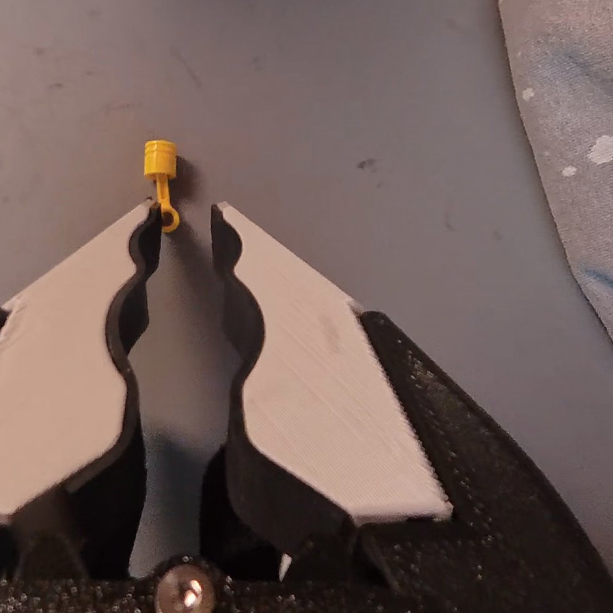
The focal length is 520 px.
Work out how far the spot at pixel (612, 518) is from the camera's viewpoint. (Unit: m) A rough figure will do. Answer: Approx. 0.21 meters
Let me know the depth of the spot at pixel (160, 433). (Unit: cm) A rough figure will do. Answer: Approx. 15 centimeters
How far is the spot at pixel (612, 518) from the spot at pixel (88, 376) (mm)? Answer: Approx. 194 millimeters
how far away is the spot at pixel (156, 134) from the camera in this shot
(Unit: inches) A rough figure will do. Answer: Approx. 6 inches
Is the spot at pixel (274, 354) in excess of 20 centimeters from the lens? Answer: No
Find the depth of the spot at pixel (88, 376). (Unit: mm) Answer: Approx. 78 millimeters
